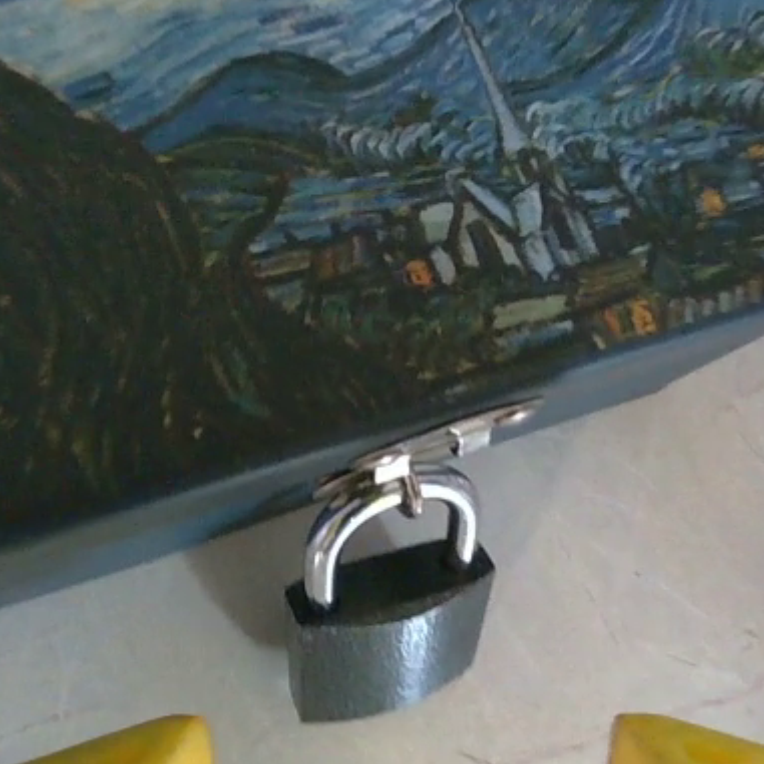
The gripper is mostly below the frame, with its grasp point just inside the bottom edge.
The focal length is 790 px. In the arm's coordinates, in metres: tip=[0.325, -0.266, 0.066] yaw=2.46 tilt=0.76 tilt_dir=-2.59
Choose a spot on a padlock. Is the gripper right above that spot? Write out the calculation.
Padlock: at (390, 628)
Where the gripper would land: (338, 734)
Error right in the picture ≈ 0.002 m
Error up in the picture ≈ 0.016 m
Picture right, in the arm's axes = (cos(yaw), sin(yaw)) = (cos(2.46), sin(2.46)) = (-0.777, 0.630)
Picture up, in the arm's axes = (-sin(yaw), cos(yaw)) = (-0.630, -0.777)
Move = error right * picture right + error up * picture up = 0.002 * (-0.777, 0.630) + 0.016 * (-0.630, -0.777) = (-0.012, -0.011) m
Target = tip + move = (0.325, -0.266) + (-0.012, -0.011) = (0.313, -0.277) m
Length of the move = sqrt((-0.012)^2 + (-0.011)^2) = 0.016 m
Lined up (within 0.02 m)? 0.016 < 0.02, so yes
